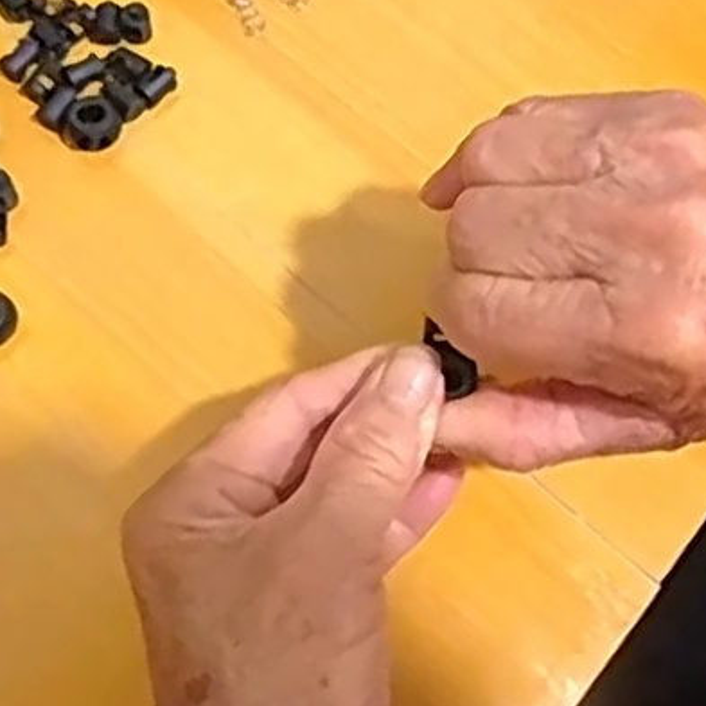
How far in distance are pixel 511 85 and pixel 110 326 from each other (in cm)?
16.0

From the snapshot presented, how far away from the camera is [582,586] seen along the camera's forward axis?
12.93 inches

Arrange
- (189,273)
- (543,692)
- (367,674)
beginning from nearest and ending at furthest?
(367,674) < (543,692) < (189,273)

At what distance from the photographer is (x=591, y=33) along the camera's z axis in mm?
393

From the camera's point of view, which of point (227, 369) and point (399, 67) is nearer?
point (227, 369)

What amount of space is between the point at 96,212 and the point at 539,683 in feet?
0.638

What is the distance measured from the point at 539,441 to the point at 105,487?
131 mm

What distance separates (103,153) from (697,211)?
0.205 m

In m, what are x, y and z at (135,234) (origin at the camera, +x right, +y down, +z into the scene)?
(-0.070, -0.038, 0.355)

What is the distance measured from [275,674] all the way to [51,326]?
0.153 m

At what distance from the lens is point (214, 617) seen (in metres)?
0.243

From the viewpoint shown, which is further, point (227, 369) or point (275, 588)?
point (227, 369)

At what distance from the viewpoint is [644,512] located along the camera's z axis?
33.6 cm

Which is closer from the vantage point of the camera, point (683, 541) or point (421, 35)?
point (683, 541)

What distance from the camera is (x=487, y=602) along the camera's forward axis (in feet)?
1.066

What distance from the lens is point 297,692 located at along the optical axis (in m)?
0.232

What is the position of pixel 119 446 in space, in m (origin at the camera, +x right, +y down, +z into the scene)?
(-0.069, 0.027, 0.333)

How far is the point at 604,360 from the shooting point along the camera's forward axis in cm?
24.0

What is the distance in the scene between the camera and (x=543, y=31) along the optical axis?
15.41 inches

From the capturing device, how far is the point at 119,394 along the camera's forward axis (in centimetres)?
33.9

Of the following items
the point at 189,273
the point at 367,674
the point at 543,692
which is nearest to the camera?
the point at 367,674

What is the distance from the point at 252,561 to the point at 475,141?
108 mm

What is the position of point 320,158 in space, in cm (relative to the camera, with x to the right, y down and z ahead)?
(-1.1, -6.5, 36.7)
